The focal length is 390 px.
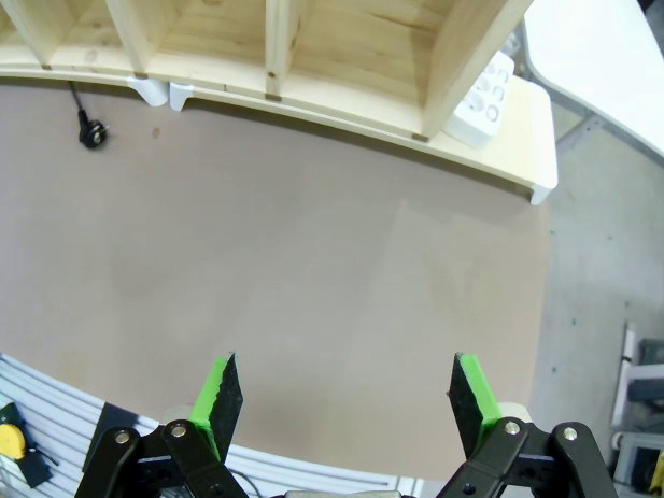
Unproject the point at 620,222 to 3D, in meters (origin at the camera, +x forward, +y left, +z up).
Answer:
(1.665, -1.517, 0.150)

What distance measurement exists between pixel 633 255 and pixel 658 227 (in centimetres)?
37.5

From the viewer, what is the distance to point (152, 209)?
1.518 ft

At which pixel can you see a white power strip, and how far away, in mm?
[481, 96], 470 mm

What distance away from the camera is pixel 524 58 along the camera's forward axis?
676mm

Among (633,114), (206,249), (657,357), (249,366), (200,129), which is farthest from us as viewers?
(657,357)

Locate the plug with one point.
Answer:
[89, 133]

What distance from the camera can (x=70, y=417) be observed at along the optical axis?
1.621ft

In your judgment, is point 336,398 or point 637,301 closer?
point 336,398

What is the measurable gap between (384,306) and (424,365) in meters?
0.089

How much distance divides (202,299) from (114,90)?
0.354m

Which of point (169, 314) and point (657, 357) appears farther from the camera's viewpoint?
point (657, 357)

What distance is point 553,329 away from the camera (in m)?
1.459

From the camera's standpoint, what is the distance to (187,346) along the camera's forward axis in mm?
426

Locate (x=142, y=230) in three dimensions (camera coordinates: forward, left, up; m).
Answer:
(0.454, 0.238, 0.024)

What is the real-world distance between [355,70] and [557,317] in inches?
57.92

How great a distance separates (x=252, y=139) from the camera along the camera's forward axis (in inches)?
19.92

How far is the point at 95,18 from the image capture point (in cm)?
45.7

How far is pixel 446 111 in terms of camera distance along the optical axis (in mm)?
409
